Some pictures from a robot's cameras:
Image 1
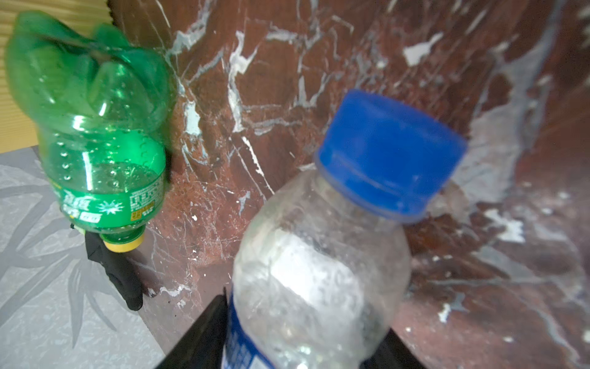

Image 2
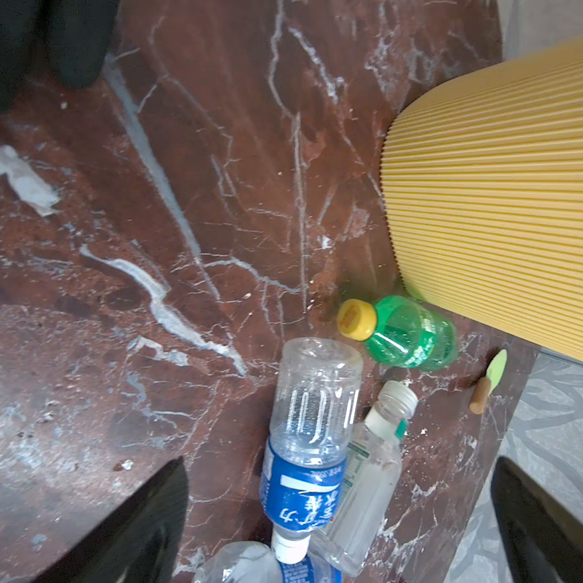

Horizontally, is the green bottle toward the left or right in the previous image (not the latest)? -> left
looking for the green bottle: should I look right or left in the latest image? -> right
